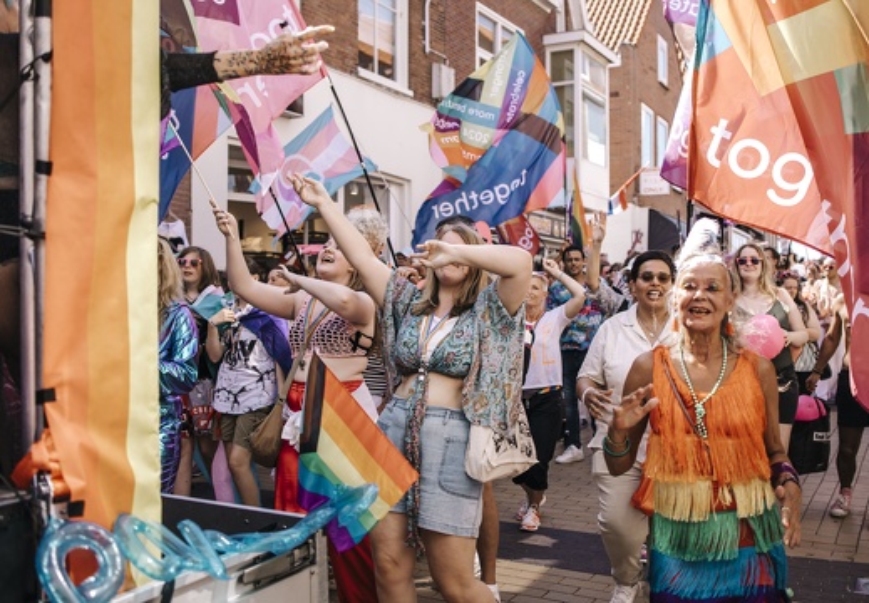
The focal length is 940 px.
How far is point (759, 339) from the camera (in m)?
4.461
